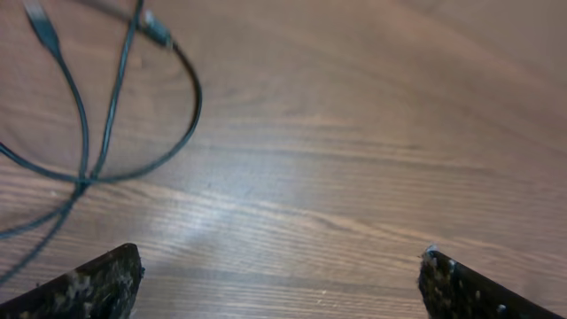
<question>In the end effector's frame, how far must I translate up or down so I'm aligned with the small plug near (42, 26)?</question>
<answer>6.8 centimeters up.</answer>
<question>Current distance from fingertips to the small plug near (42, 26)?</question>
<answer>Roughly 31.0 centimeters.</answer>
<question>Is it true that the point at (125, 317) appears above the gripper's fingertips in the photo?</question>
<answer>No.</answer>
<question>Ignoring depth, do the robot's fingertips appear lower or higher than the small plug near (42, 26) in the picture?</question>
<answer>Lower.</answer>
